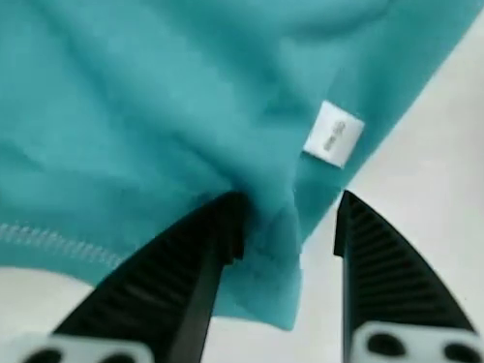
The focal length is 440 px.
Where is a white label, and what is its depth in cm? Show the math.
Pixel: (333, 134)
Endpoints: (322, 159), (345, 110)
Size in pixels = √((345 - 322)² + (159 - 110)²) = 54 px
Actual size ≈ 1.6 cm
Depth = focal length · actual size / size in pixels = 440 · 1.6 / 54 = 13.0 cm
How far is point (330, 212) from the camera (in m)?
0.139
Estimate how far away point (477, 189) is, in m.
0.138
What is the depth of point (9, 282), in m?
0.145
